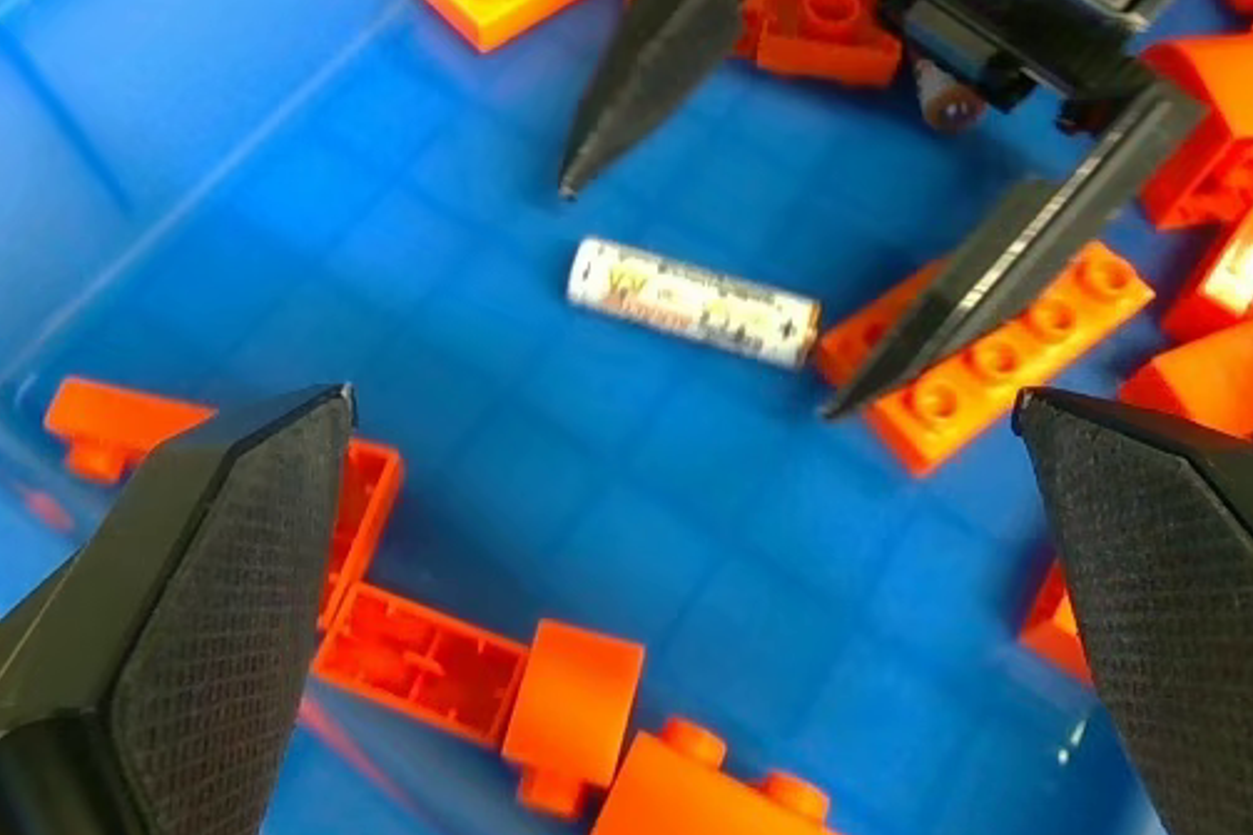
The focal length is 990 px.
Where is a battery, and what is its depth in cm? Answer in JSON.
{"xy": [765, 325], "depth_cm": 18.5}
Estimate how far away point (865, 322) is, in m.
0.187
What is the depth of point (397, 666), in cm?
15.5
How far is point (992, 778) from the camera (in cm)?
16.0
